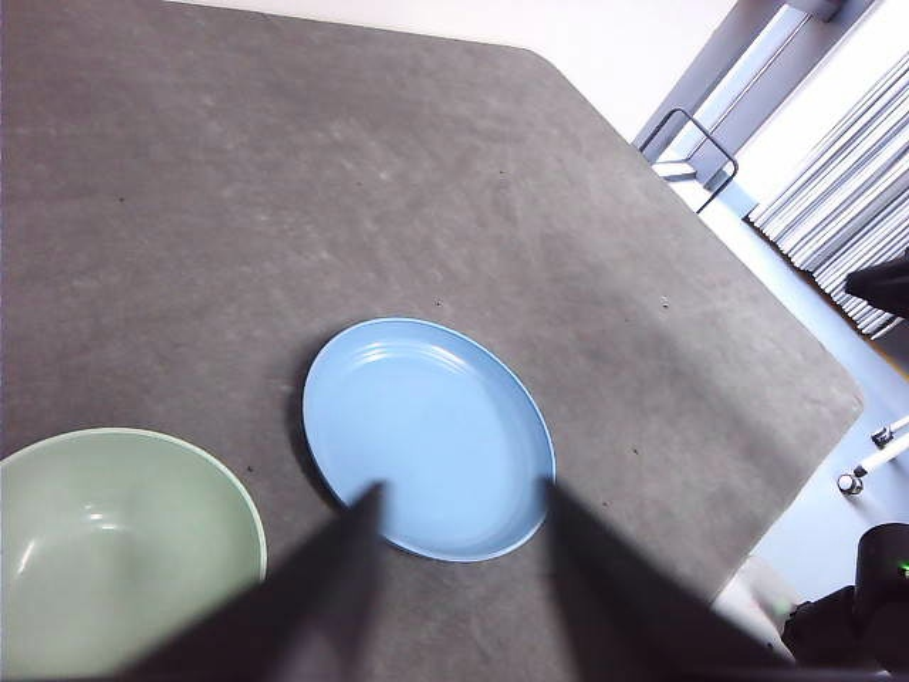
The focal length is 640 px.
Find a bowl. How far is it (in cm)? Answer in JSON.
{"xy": [121, 546], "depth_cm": 34.5}
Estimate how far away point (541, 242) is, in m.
0.745
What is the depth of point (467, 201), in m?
0.724
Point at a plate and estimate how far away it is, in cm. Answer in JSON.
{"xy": [426, 432], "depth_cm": 47.8}
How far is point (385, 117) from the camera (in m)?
0.748
